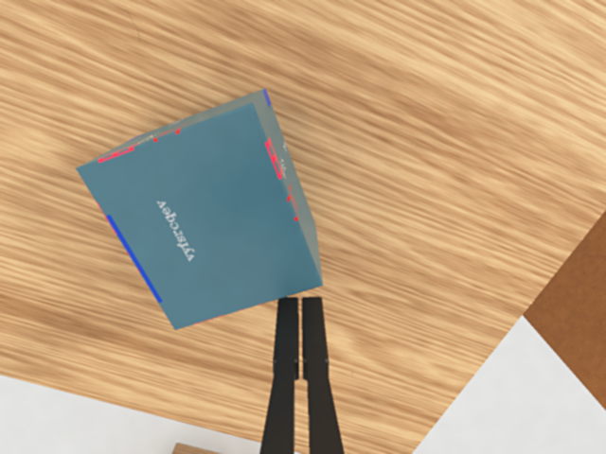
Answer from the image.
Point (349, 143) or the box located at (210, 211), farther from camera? point (349, 143)
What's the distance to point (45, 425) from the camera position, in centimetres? 150.0 centimetres
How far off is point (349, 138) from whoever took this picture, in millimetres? 159 millimetres
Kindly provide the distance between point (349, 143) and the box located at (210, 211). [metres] 0.072 metres
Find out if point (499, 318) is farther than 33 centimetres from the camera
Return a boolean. false
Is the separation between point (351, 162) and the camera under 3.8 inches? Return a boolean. false
